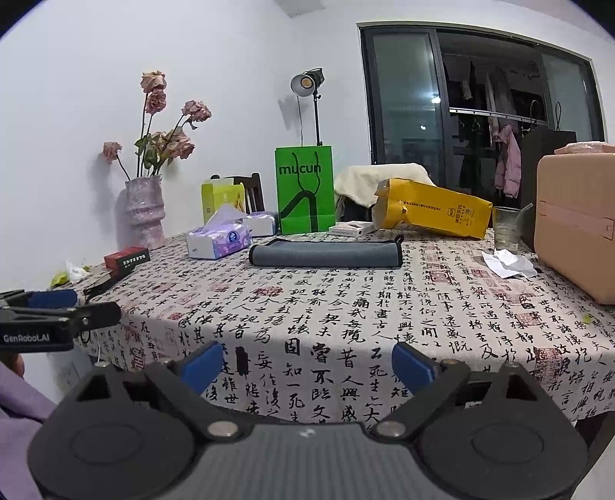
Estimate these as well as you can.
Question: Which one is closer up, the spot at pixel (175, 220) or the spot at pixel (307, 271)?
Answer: the spot at pixel (307, 271)

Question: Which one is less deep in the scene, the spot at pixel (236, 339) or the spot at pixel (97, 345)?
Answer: the spot at pixel (236, 339)

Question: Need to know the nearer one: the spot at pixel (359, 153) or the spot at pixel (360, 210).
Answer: the spot at pixel (360, 210)

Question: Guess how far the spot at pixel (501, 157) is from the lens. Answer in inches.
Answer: roughly 95.5 inches

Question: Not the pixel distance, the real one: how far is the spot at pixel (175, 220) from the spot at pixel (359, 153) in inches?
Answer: roughly 60.7 inches

